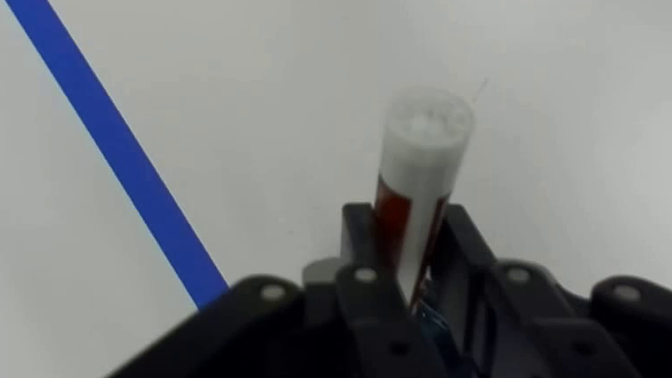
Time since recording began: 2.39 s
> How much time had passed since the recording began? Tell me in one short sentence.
2.39 seconds had passed since the recording began.
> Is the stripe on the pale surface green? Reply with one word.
No
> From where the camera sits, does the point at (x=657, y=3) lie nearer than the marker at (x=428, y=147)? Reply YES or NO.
NO
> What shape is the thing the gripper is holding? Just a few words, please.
A slim cylinder
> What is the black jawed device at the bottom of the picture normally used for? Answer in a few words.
Gripping and holding objects
